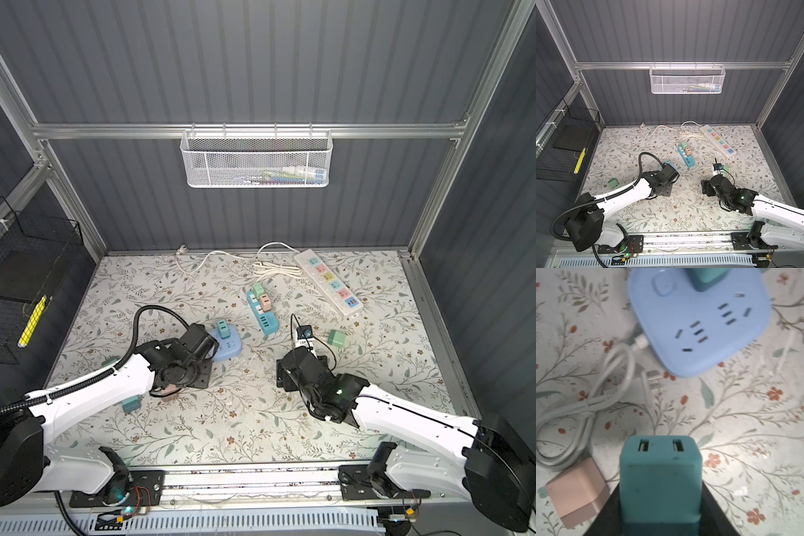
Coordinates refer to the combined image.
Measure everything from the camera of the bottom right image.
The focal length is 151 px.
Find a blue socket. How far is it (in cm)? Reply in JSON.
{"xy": [700, 326], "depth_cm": 11.9}
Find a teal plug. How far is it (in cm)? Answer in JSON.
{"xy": [660, 472], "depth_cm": 6.9}
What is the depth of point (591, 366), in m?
0.15
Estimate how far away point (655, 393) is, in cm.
15.4
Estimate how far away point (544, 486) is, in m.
0.17
